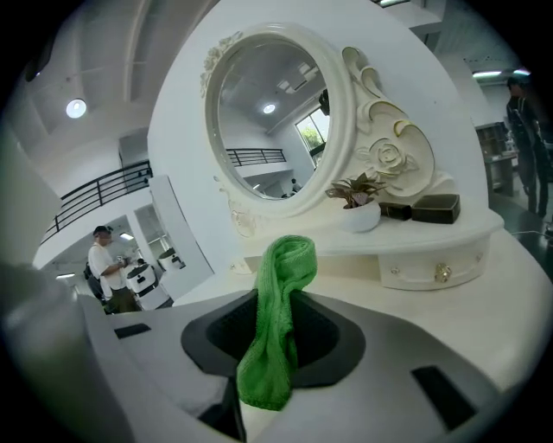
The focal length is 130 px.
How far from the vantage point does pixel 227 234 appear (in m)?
0.702

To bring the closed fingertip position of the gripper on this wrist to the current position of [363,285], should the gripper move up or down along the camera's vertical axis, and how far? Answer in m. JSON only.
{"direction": "down", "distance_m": 0.054}

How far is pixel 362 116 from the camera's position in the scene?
0.174m

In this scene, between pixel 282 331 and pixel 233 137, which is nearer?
pixel 282 331

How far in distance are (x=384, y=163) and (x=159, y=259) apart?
10.520 feet

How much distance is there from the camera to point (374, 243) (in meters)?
0.148

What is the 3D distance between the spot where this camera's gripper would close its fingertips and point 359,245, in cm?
13.6

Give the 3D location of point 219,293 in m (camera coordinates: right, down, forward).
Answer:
(-0.195, 0.236, 0.392)

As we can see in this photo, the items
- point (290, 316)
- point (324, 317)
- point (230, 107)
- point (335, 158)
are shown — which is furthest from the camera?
point (230, 107)

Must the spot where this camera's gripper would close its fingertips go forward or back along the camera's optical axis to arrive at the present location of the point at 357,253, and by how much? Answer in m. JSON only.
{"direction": "forward", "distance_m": 0.054}

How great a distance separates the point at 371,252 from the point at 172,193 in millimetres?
1930

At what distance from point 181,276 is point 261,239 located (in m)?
1.375

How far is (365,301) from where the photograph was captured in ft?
0.533

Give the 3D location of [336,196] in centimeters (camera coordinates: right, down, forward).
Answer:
(9.6, -4.4, 19.6)

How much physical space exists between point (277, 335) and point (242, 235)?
512mm

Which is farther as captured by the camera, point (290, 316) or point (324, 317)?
point (290, 316)

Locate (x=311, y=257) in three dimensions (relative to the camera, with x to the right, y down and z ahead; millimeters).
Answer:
(31, 30, 113)

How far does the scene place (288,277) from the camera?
0.108 m

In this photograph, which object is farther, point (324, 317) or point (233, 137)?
point (233, 137)

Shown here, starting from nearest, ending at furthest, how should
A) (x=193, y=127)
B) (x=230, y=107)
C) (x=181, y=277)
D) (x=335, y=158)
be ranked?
(x=335, y=158)
(x=230, y=107)
(x=193, y=127)
(x=181, y=277)

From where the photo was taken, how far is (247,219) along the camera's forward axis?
19.75 inches

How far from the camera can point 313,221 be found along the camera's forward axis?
339 millimetres

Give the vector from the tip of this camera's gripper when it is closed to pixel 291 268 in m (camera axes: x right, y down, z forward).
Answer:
(0.020, -0.015, 0.002)

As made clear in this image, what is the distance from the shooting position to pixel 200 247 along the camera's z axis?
56.13 inches

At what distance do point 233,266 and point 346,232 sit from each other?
411 mm

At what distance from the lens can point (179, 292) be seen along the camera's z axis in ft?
3.867

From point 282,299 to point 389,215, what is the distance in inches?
8.55
